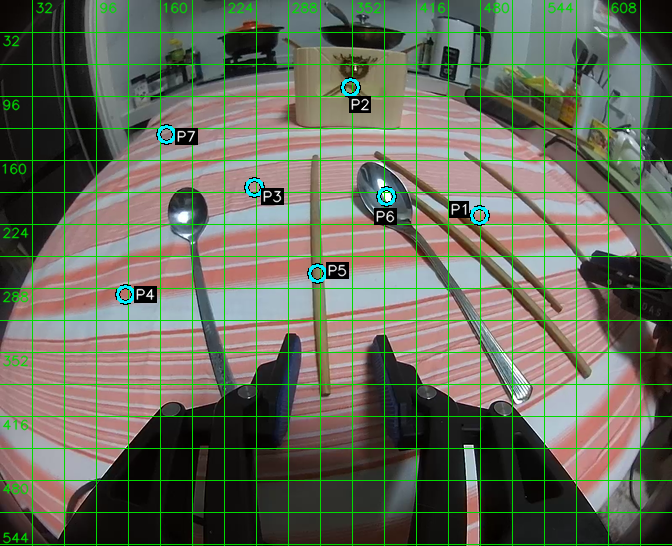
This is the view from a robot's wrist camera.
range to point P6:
181mm
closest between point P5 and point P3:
point P5
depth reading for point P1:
200mm
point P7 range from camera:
379mm
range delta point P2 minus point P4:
142mm
